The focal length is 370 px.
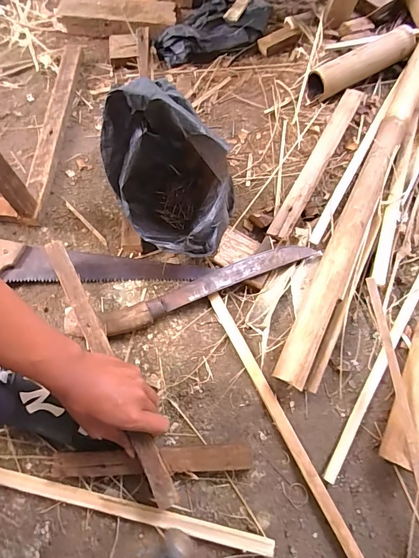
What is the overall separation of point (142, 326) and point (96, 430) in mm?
152

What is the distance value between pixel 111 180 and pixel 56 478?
1.279 ft

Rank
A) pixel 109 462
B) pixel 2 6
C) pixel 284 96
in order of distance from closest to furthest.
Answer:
pixel 109 462 < pixel 284 96 < pixel 2 6

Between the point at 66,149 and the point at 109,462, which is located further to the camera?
the point at 66,149

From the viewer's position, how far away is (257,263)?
1.780ft

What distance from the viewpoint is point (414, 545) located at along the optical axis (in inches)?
17.86

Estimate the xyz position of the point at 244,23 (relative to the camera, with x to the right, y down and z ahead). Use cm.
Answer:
(6.1, -45.6, 66.4)

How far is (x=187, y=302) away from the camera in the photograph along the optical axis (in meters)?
0.520

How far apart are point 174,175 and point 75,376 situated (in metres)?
0.346

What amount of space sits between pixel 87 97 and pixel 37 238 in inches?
11.23

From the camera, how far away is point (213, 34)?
2.181ft

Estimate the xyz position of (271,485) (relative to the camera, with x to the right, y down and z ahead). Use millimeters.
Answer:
(76, 258, 465)

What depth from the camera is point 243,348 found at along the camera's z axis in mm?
512

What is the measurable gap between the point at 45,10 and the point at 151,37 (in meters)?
0.245

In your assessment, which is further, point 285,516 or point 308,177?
point 308,177

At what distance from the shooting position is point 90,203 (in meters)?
0.581

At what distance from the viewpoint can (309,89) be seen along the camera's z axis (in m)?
0.651

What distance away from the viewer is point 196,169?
23.33 inches

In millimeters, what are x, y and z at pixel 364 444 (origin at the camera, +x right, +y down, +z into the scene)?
(197, 213, 485)

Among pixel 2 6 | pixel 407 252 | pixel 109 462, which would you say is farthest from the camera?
pixel 2 6

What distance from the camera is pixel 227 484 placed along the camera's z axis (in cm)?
46.5

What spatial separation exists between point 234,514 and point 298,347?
0.717ft

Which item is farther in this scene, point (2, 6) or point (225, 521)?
point (2, 6)
